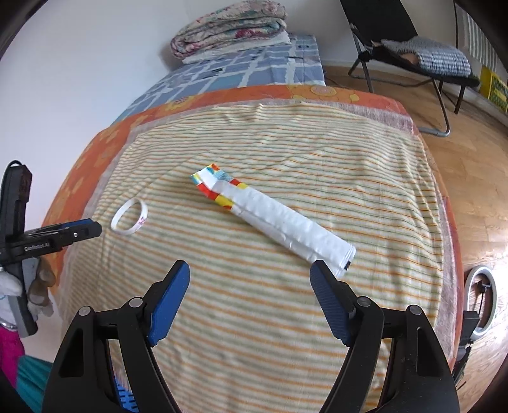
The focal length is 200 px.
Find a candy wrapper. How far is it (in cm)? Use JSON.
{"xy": [305, 238], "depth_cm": 18.0}
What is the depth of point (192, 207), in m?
0.24
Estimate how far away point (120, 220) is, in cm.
26.4
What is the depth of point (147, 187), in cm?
27.9
